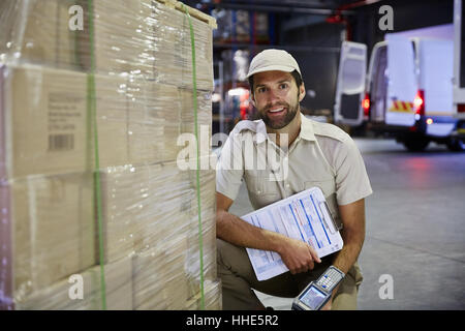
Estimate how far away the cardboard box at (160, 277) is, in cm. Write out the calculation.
Endpoints: (177, 237), (177, 309)
Physical size: about 23.8 cm
Size in the image = 309 - 237 = 72 px
Focal length: about 520 px
Distance from the camera = focal length * physical size / size in the image = 520 * 23.8 / 72 = 171.9 cm
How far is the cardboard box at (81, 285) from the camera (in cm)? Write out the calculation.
Endpoints: (16, 303), (133, 302)
Physical size: about 33.0 cm
Size in the image = sqrt((133 - 16)^2 + (303 - 302)^2) = 117 px
Distance from the camera = focal length * physical size / size in the image = 520 * 33.0 / 117 = 146.7 cm
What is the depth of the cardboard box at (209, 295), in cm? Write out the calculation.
Endpoints: (183, 308), (221, 308)
Physical size: about 14.6 cm
Size in the image = 221 - 183 = 38 px
Distance from the camera = focal length * physical size / size in the image = 520 * 14.6 / 38 = 199.8 cm
